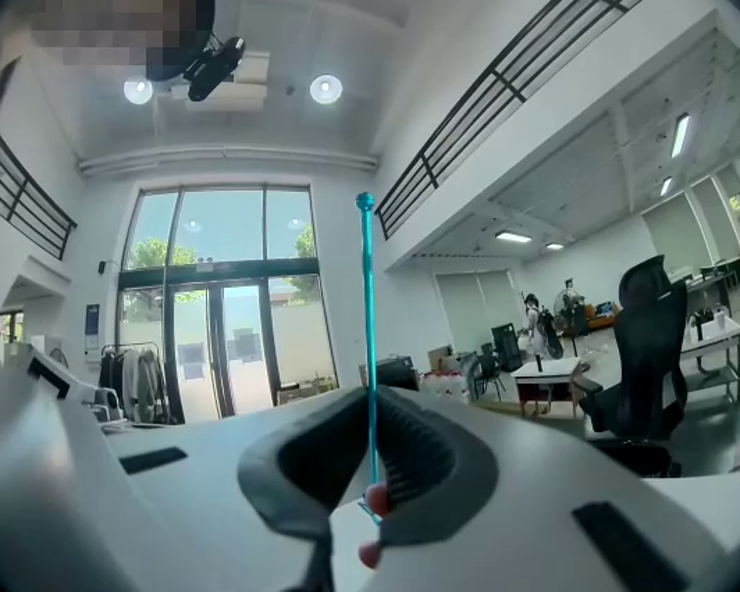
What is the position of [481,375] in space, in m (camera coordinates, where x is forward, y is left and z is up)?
(3.210, -1.889, -1.373)

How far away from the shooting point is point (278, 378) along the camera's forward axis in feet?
9.466

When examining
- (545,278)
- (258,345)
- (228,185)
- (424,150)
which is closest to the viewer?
(424,150)

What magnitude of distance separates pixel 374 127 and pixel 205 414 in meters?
5.879

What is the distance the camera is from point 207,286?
9.229ft

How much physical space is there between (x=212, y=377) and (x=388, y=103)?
546.1 cm

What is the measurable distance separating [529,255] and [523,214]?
314.2cm

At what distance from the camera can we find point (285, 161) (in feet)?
11.491

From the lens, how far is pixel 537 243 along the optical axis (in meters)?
4.264

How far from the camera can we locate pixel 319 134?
3.714m

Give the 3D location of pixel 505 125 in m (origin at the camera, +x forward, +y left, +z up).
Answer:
(1.387, -1.254, 1.562)

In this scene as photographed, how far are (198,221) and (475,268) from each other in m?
5.912

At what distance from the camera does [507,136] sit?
1.417 metres

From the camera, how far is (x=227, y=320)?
2822mm

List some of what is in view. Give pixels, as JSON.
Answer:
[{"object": "star stick", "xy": [369, 338]}]

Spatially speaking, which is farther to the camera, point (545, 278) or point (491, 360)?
point (545, 278)

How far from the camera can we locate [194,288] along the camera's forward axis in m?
2.719
